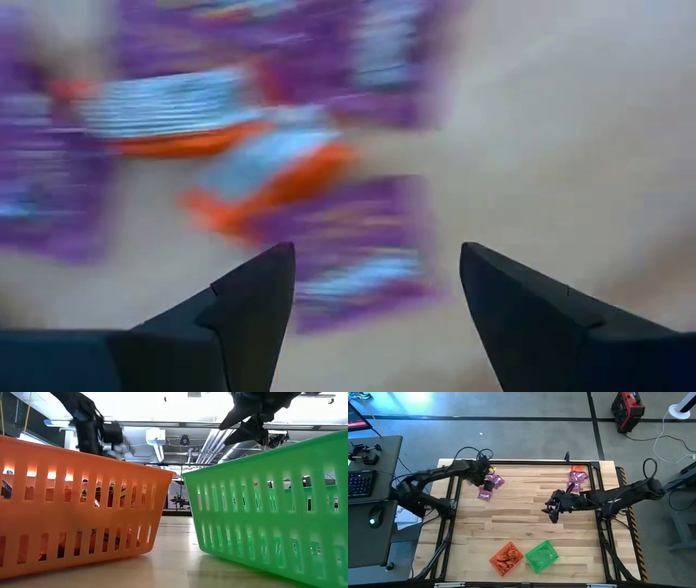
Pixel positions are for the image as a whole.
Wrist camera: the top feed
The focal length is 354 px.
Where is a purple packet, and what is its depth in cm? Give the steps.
Pixel: (354, 250)
Opposite edges: (330, 191), (367, 314)
Apparent size = √((367 − 330)² + (314 − 191)²) = 128 px
Real size ≈ 7.2 cm
Distance from the camera = focal length × real size / apparent size = 354 × 7.2 / 128 = 19.9 cm
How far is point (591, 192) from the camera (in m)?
0.202
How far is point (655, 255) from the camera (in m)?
0.214
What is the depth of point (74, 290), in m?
0.178
